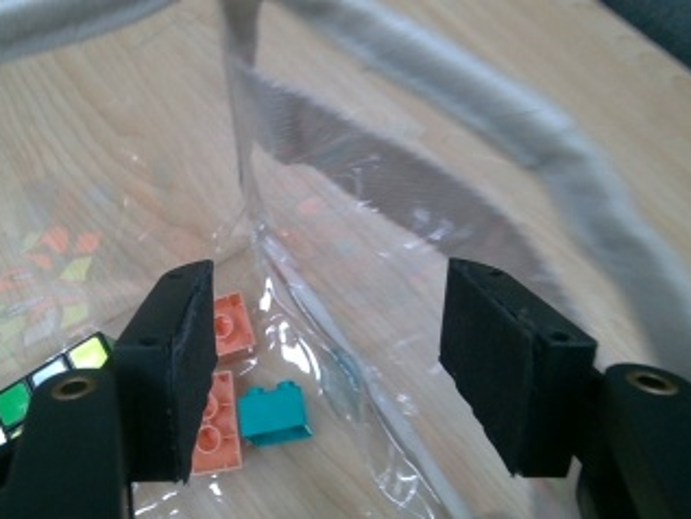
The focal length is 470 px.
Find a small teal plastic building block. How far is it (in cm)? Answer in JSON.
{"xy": [271, 408], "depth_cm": 22.6}
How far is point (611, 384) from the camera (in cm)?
6.6
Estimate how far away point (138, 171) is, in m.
0.309
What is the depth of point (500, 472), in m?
0.246
